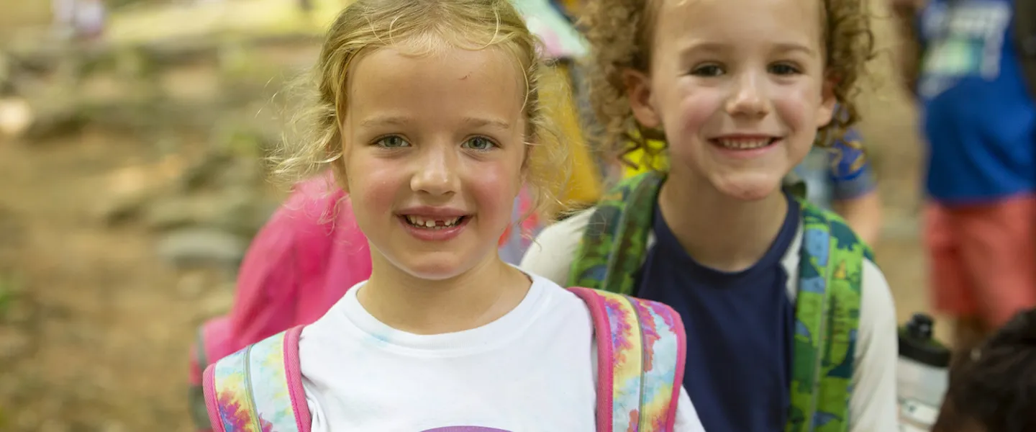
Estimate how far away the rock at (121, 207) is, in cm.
655.9
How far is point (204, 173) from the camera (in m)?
7.219
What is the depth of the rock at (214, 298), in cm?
516.4
